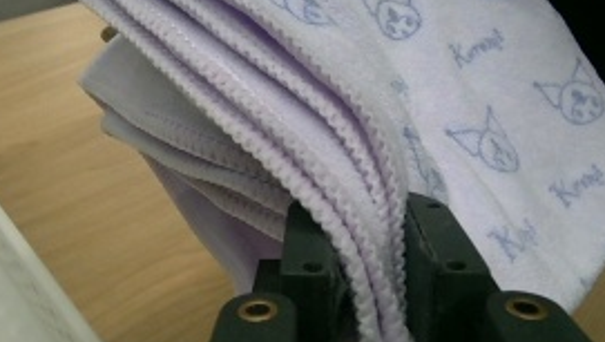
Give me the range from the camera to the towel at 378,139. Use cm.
The depth is 9.7 cm.
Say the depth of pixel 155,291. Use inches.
I'd estimate 11.0 in.
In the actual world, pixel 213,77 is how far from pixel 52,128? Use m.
0.332 m
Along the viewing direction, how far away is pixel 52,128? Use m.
It's roughly 0.375 m from the lens.
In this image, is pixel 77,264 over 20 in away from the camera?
no
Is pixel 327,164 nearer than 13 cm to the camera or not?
yes
